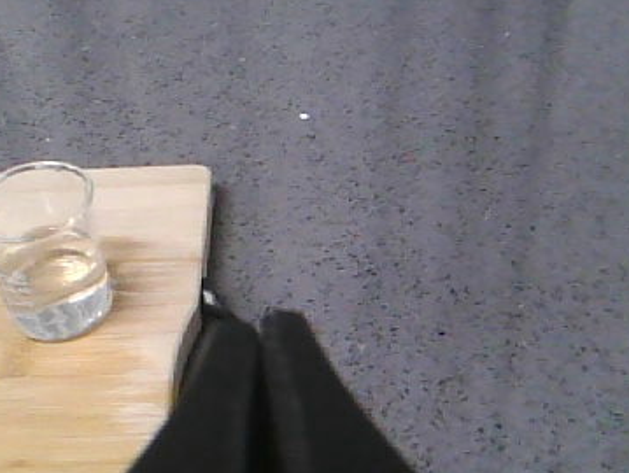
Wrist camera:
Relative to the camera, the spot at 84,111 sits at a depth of 519 mm.
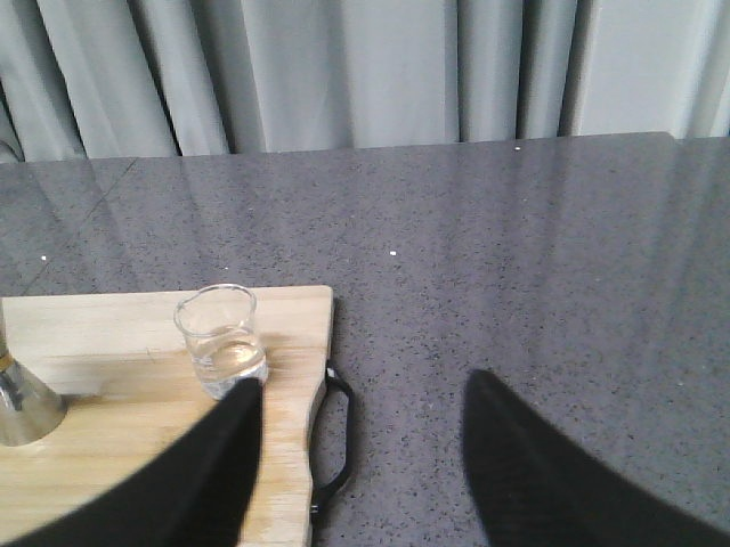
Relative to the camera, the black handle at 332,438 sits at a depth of 348 mm.
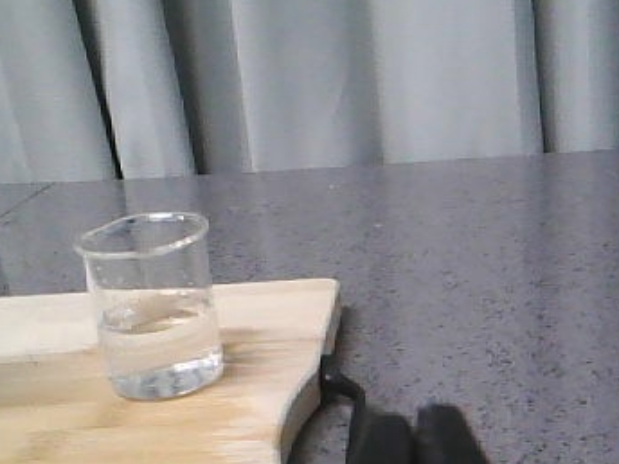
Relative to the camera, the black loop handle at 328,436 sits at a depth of 335 mm.
